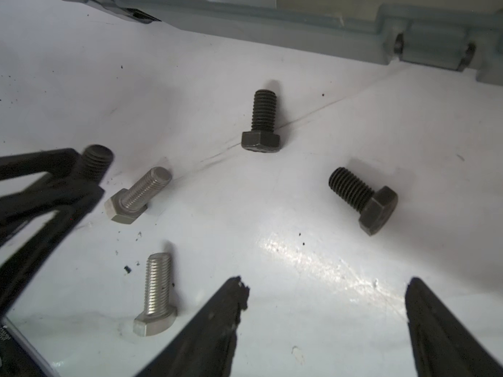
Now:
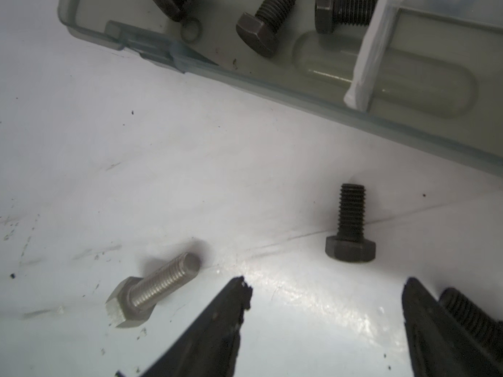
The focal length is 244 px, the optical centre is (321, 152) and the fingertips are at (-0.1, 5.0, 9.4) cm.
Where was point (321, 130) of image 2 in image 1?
[246, 54]
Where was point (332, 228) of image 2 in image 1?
[250, 128]
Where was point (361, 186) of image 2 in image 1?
[272, 92]
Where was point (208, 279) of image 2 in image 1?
[178, 189]
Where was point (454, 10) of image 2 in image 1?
out of view
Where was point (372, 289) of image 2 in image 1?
[287, 180]
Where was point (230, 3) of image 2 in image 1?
out of view
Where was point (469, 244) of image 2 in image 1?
[358, 130]
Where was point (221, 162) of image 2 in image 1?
[179, 94]
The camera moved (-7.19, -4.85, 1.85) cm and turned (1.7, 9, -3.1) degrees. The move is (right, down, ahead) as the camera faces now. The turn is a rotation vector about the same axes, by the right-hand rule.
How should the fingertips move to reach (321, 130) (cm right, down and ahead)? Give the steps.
Match in image 1: (246, 54)
Lens distortion: small
Without the rotation = (246, 54) rotated by (-1.7, -9, 3.1) degrees = (208, 51)
Disparity in x = 208 − 321 = -113 px
Pixels from centre = 208 − 321 = -113 px
Depth = (focal length × move right − pixels from centre × move ahead) ÷ disparity = (244 × (-7.19) − (-113) × 1.85) ÷ (-113) = (-1754.36 − (-209.05)) ÷ (-113) = -1545.31 ÷ (-113) = 13.7 cm
Right of the camera = (x − centre x) × depth ÷ focal length = (321 − 321) × 13.7 ÷ 244 = 0.0 cm
Down from the camera = (y − centre y) × depth ÷ focal length = (130 − 152) × 13.7 ÷ 244 = -1.2 cm
From the fingertips = (right, down, depth) − fingertips = (0.0, -1.2, 13.7) − (-0.1, 5.0, 9.4) = (0.1, -6.2, 4.3) cm
Is that point where the fingertips would close? no
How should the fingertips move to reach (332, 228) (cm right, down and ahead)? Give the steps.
Match in image 1: (250, 128)
Lens distortion: small
Without the rotation = (250, 128) rotated by (-1.7, -9, 3.1) degrees = (208, 129)
Disparity in x = 208 − 332 = -124 px
Pixels from centre = 208 − 321 = -113 px
Depth = (focal length × move right − pixels from centre × move ahead) ÷ disparity = (244 × (-7.19) − (-113) × 1.85) ÷ (-124) = (-1754.36 − (-209.05)) ÷ (-124) = -1545.31 ÷ (-124) = 12.5 cm
Right of the camera ≈ 0.5 cm
Down from the camera ≈ 3.6 cm
From the fingertips = (right, down, depth) − fingertips = (0.5, 3.6, 12.5) − (-0.1, 5.0, 9.4) = (0.6, -1.4, 3.1) cm
Is that point where the fingertips would close? no
